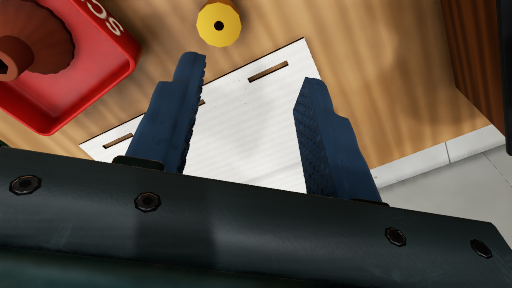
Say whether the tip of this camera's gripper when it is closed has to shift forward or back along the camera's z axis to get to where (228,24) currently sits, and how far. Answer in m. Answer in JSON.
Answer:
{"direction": "forward", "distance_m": 0.063}

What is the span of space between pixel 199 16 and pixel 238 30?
0.03 m

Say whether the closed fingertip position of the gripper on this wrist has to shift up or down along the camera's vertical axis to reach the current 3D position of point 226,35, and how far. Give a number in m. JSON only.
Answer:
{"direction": "up", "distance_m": 0.046}

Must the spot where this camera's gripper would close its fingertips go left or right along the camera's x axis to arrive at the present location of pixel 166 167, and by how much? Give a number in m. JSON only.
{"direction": "left", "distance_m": 0.022}

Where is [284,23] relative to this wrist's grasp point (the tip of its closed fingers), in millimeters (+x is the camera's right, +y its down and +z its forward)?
(22, -58, 79)

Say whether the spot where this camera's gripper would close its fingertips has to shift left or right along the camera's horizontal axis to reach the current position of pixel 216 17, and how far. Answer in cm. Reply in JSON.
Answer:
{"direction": "left", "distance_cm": 2.4}

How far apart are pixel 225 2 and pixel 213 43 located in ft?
0.09

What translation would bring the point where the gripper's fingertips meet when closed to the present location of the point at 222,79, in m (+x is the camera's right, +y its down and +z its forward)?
(-0.025, -0.023, 0.103)

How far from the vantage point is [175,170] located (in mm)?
85

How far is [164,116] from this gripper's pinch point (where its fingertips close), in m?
0.06

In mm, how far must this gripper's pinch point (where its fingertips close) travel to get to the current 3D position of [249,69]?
103

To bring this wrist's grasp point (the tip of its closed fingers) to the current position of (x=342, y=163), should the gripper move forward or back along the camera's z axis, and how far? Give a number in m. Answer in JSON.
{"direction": "back", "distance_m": 0.048}

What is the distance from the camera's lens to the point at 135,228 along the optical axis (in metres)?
0.05

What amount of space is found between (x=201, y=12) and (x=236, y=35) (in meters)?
0.03

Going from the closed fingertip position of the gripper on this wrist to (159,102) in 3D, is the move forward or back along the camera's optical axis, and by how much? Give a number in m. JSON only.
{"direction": "back", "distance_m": 0.045}

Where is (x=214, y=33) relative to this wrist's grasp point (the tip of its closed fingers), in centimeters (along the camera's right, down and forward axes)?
(-2.6, -4.7, 6.7)

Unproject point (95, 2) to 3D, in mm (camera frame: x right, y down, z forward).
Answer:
(-103, -91, 207)

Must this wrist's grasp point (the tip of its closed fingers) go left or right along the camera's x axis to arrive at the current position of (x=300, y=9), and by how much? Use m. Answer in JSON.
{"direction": "right", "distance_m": 0.033}

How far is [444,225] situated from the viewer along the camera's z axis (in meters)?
0.07

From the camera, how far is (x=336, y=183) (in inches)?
3.77
